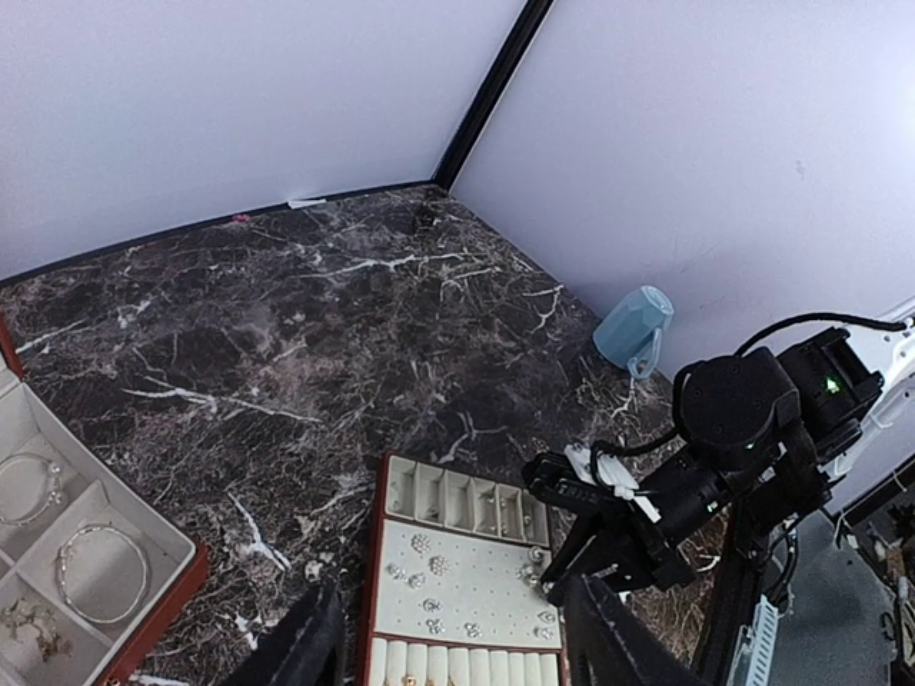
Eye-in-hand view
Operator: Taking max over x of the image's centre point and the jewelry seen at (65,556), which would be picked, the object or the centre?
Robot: The centre
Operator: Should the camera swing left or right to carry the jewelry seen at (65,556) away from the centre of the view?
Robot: Right
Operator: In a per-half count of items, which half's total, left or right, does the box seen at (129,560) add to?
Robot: Left
